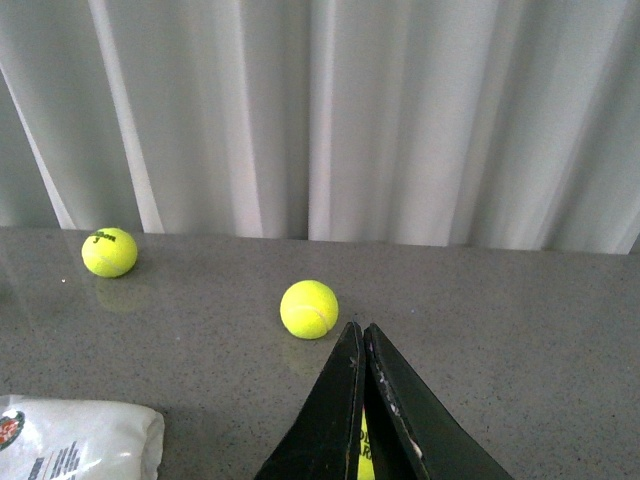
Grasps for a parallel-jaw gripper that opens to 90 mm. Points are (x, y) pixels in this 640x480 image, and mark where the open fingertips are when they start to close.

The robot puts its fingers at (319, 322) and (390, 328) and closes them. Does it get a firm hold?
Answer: No

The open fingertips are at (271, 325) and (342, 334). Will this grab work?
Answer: No

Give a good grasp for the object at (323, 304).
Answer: [[273, 310], [346, 311]]

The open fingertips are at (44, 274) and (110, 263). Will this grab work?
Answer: No

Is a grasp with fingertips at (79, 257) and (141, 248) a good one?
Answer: Yes

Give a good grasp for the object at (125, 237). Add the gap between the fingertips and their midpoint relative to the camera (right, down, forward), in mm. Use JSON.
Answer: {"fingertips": [[77, 260], [143, 246]], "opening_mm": 85, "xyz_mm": [-291, 12, 551]}

